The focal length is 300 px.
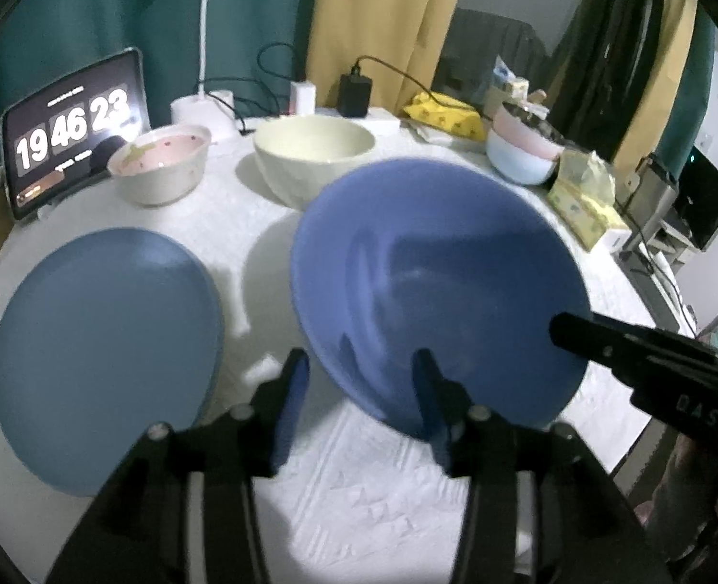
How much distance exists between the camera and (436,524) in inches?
4.96

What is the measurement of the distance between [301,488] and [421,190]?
19.1cm

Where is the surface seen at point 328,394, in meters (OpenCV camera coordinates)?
(-0.019, 0.062, 0.171)

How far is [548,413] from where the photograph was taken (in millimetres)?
103

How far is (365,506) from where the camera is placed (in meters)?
0.13

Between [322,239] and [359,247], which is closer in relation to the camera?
[322,239]

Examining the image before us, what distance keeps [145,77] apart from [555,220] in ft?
2.08

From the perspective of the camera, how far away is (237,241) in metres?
0.24

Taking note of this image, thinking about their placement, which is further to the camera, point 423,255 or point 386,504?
point 423,255

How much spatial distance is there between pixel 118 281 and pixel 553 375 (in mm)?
293

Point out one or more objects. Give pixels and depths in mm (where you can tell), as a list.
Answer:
- small pink-lined bowl [161, 162]
- large blue bowl [437, 286]: 193 mm
- flat blue plate [106, 354]
- cream bowl [312, 157]
- tablet clock [72, 128]

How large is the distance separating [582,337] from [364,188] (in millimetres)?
141

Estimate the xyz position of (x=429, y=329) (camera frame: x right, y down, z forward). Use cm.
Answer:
(4.3, 2.3, 17.6)

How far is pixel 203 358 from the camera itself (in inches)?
6.03

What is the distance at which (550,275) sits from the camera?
15.5 cm

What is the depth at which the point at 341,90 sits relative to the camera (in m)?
0.36

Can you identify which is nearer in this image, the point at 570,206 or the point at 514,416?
the point at 514,416

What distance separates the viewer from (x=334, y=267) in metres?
0.15
